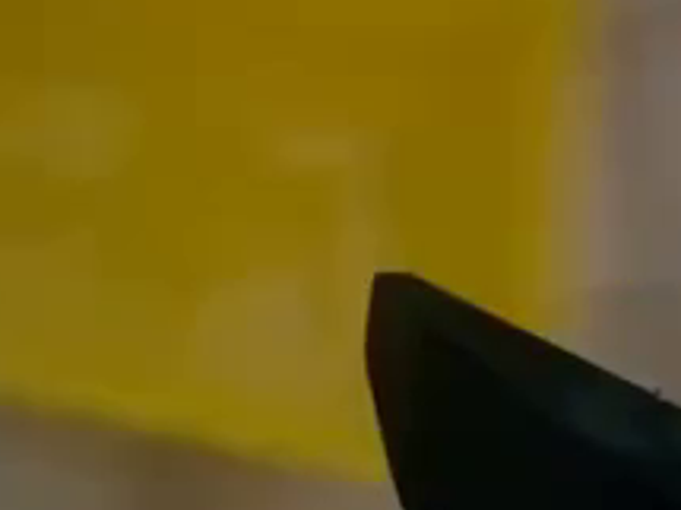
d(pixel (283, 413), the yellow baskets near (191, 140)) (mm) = 78
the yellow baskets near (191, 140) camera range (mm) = 284
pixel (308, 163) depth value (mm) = 287
